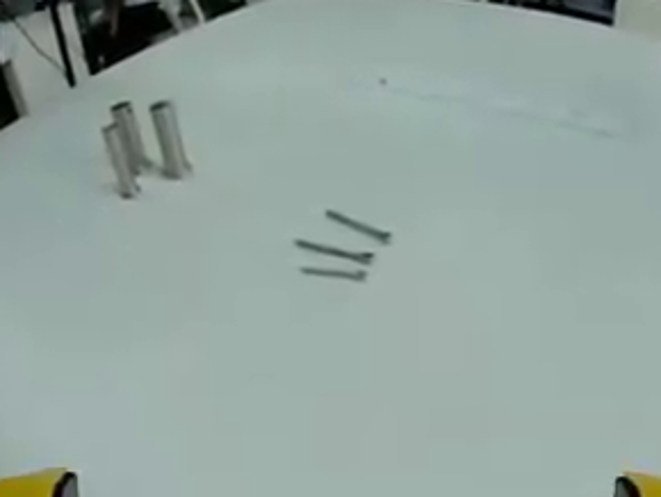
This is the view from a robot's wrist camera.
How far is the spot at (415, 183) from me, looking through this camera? 358 millimetres
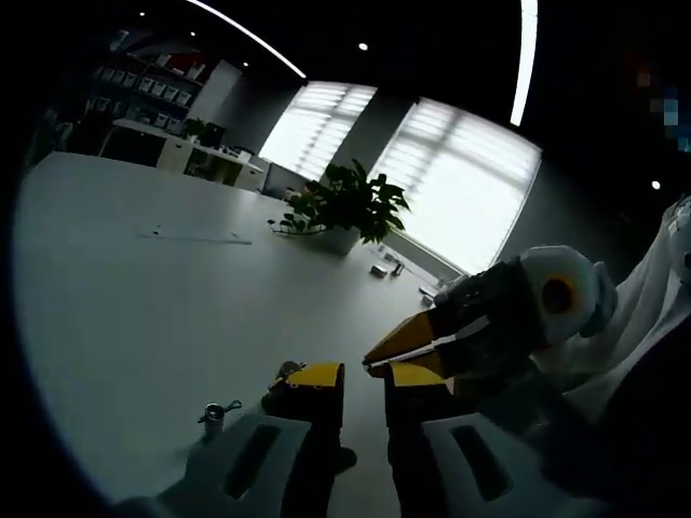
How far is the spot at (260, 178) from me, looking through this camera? 2911 millimetres
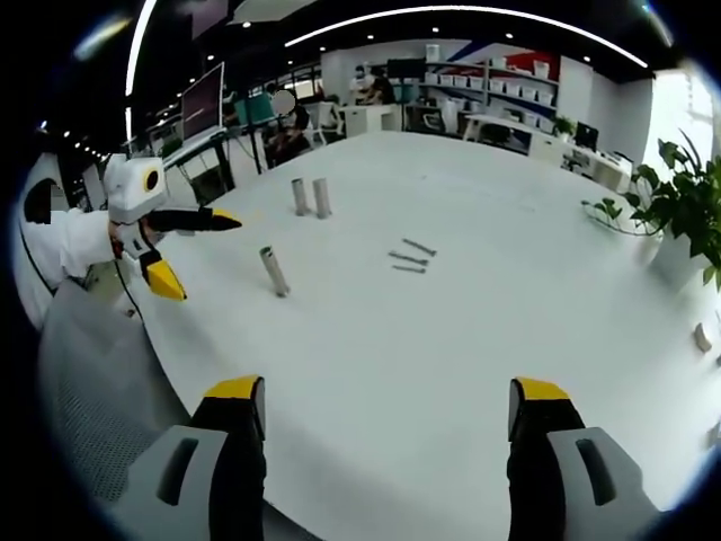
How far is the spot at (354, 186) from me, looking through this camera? 479 millimetres
